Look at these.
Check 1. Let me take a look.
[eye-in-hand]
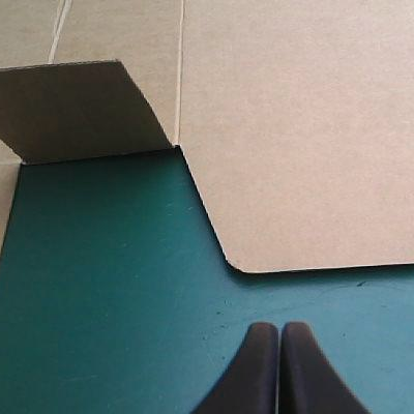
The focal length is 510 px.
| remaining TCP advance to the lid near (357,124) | 246 millimetres |
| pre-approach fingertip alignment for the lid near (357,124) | right: 55 millimetres, up: 14 millimetres |
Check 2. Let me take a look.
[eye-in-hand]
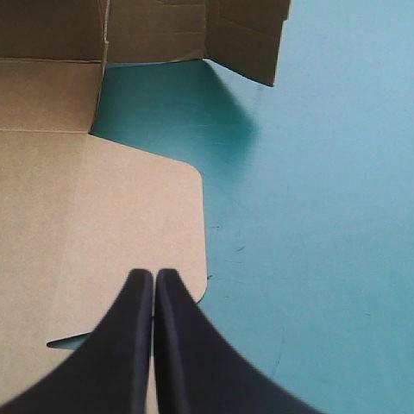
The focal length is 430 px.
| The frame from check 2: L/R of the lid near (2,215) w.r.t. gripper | left |
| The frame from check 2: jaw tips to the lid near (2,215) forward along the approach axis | 179 millimetres |
